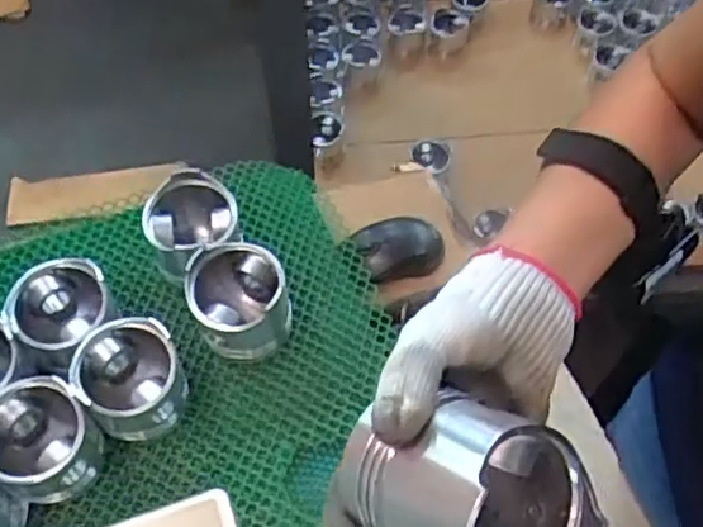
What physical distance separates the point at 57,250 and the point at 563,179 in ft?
1.526

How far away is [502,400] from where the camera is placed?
375 mm

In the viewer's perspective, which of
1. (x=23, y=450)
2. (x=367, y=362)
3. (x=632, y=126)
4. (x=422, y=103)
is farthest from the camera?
(x=422, y=103)

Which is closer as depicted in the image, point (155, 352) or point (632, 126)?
point (632, 126)

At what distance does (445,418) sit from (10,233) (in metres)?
1.514

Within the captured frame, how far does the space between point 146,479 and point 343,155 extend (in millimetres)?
1001

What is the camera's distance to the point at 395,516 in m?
0.321

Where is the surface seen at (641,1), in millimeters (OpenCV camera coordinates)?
(615, -555, 1692)

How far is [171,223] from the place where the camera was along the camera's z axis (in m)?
0.654

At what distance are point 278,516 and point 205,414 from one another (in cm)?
10.4

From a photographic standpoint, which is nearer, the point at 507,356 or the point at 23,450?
the point at 507,356

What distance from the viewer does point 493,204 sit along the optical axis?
143.7cm

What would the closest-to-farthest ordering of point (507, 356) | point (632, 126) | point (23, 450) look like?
1. point (507, 356)
2. point (632, 126)
3. point (23, 450)

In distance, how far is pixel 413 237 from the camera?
2.556ft

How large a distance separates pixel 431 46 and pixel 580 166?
1349 millimetres

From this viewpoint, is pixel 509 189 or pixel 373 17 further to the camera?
pixel 373 17

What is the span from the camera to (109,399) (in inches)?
24.20

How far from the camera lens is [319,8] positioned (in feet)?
5.444

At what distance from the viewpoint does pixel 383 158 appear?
1571 millimetres

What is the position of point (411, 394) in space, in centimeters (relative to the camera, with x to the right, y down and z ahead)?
(2.3, 5.1, 30.9)

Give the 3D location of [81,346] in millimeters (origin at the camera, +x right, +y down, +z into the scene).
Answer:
(-199, 61, 578)

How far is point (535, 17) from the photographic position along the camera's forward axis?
5.881 feet

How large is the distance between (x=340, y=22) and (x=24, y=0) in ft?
3.184
